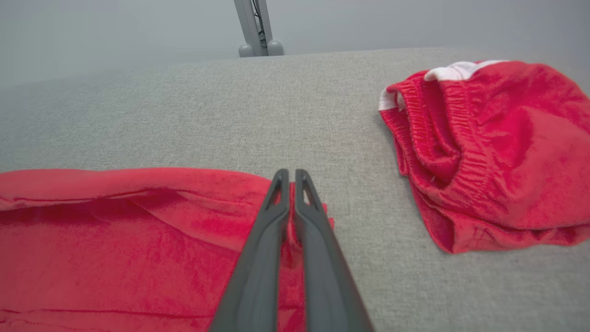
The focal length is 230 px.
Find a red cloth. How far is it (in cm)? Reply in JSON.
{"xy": [486, 119], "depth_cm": 14.4}
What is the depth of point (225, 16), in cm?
52.6
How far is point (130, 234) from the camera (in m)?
0.156
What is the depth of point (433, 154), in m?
0.144
